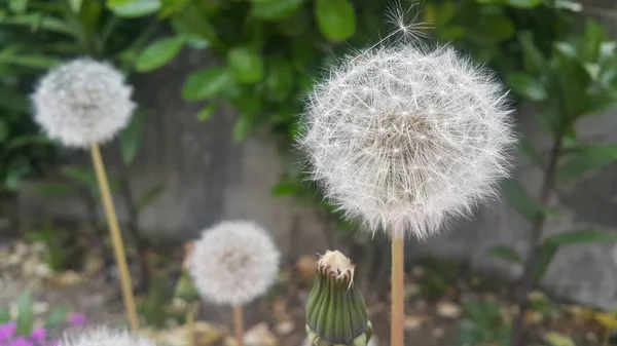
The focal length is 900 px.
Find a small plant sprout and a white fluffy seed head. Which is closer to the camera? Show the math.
Small plant sprout: pixel (89, 124), depth ≈ 34.2 cm
White fluffy seed head: pixel (406, 138), depth ≈ 23.1 cm
Depths: 23.1 < 34.2
Answer: white fluffy seed head
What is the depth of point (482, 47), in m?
0.395
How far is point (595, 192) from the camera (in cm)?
45.7
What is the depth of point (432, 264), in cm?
50.5
